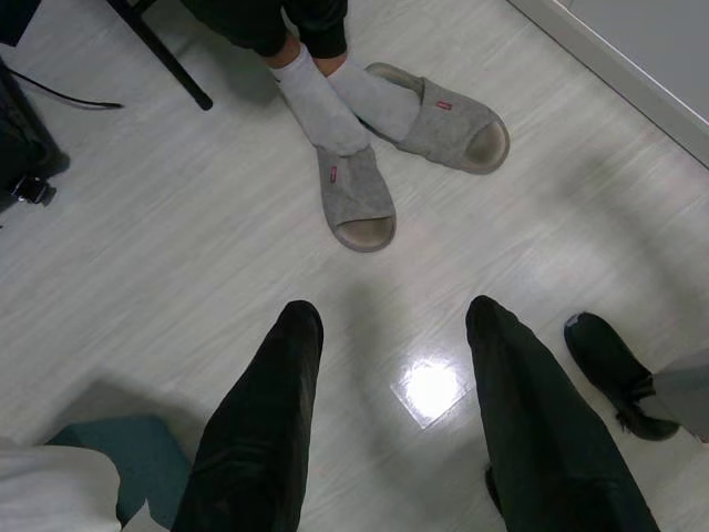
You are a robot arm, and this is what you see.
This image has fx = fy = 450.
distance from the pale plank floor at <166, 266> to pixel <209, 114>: 26.9 centimeters.
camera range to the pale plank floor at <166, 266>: 73.9 centimeters.
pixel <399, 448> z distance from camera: 63.5 centimeters.
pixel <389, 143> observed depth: 71.9 centimeters.
